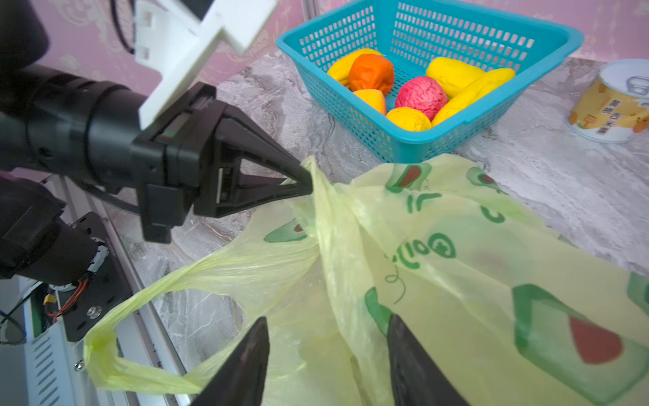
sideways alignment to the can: Right 347 mm
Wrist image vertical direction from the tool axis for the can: Up
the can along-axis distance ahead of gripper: 232 mm
